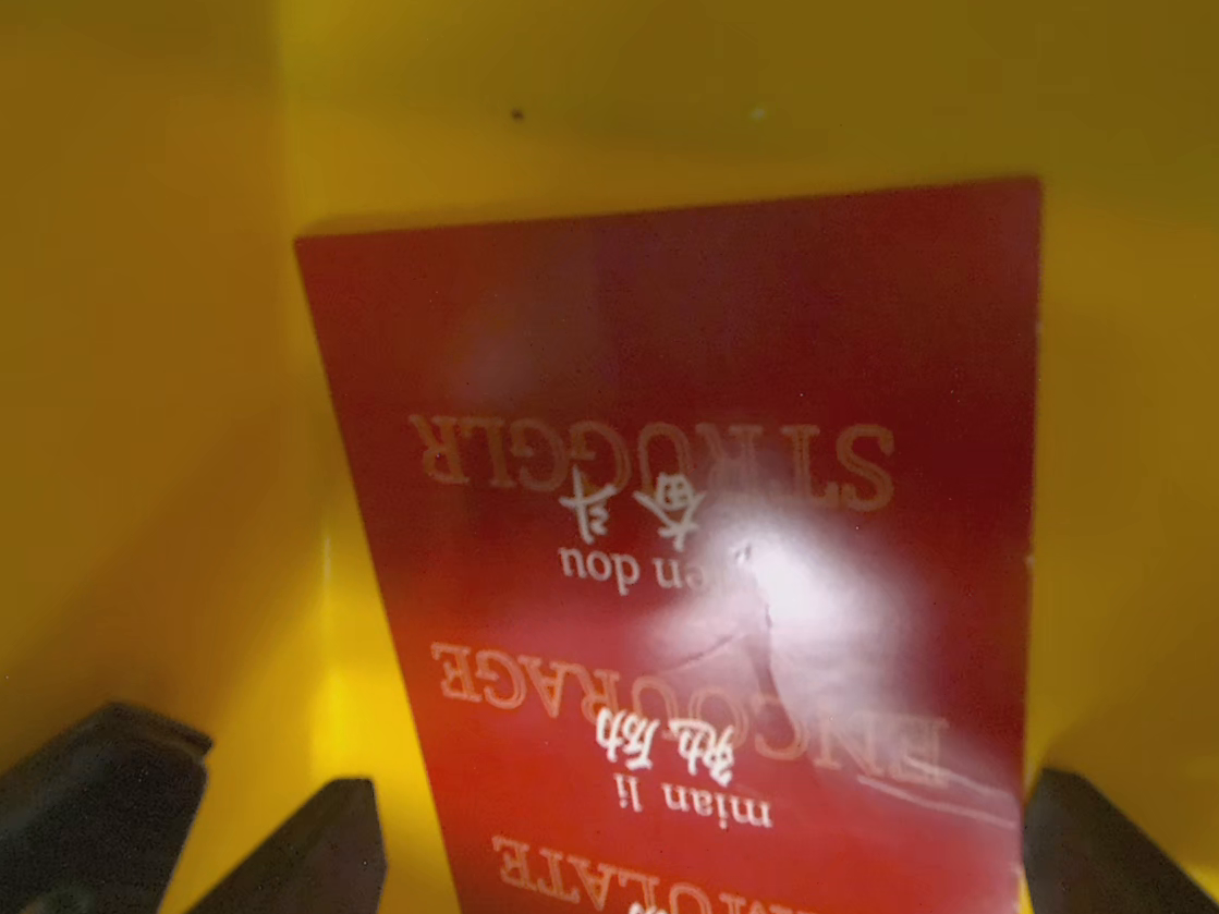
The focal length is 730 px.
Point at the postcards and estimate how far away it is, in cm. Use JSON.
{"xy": [674, 376], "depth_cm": 8.4}
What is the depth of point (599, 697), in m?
0.098
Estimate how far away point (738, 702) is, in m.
0.093
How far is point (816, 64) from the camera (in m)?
0.073
